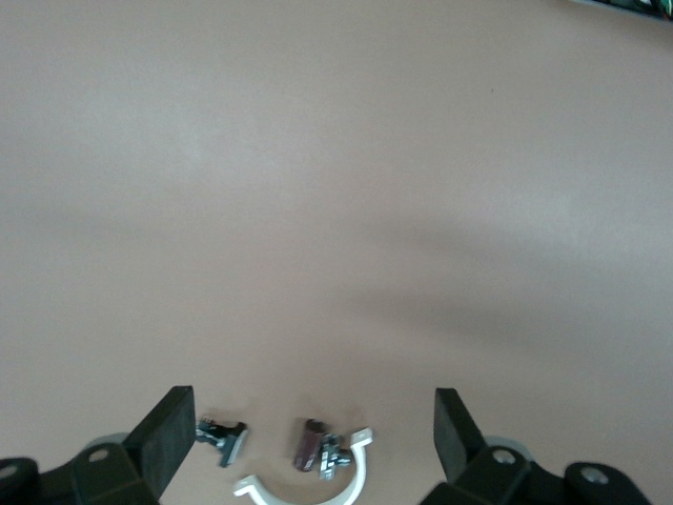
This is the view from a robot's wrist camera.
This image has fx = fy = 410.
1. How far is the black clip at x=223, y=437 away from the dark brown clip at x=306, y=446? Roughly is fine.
Approximately 11 centimeters
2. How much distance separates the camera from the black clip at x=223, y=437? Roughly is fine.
Approximately 53 centimeters
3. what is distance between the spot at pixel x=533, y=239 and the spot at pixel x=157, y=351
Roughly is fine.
Approximately 51 centimeters
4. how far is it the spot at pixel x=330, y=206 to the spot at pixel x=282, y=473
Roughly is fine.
Approximately 38 centimeters
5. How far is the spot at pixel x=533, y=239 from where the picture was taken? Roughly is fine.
Approximately 51 centimeters
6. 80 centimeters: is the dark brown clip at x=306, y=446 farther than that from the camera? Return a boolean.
False
